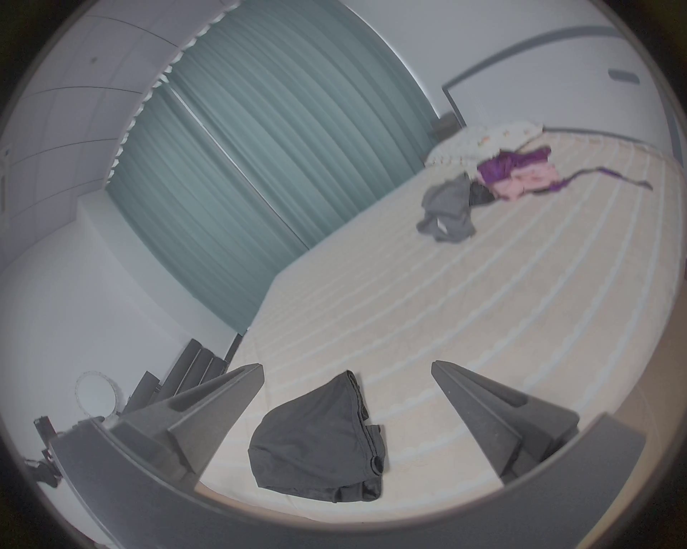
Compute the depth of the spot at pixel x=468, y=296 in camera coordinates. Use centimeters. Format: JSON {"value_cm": 32.8}
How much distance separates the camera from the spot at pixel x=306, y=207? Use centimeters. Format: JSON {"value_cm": 157.7}
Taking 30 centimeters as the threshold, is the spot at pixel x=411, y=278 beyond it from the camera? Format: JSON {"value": true}
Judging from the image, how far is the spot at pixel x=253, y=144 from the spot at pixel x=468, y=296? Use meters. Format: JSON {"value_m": 1.773}
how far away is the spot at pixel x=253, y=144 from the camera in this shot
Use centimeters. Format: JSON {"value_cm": 126.1}
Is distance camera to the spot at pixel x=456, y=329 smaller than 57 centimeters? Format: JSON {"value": true}
